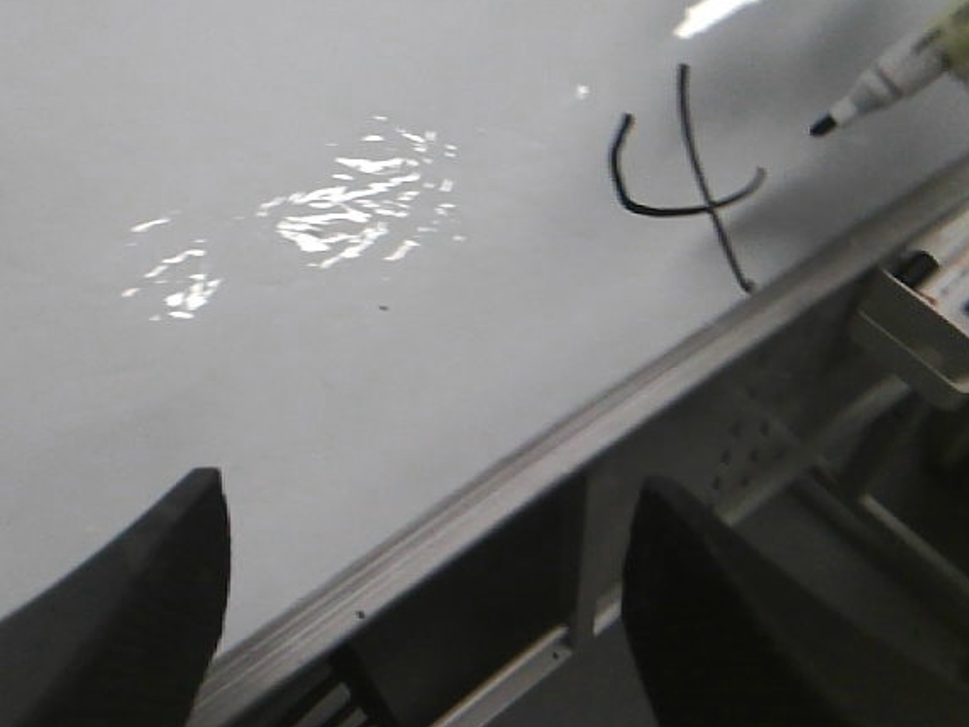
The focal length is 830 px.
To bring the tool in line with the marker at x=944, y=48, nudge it right.
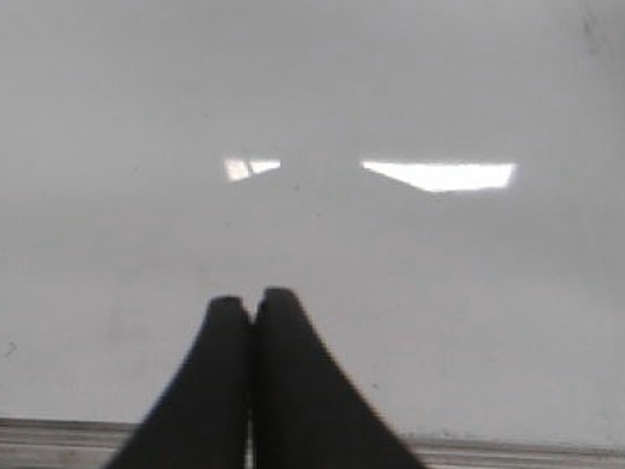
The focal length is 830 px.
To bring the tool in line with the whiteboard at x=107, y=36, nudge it left.
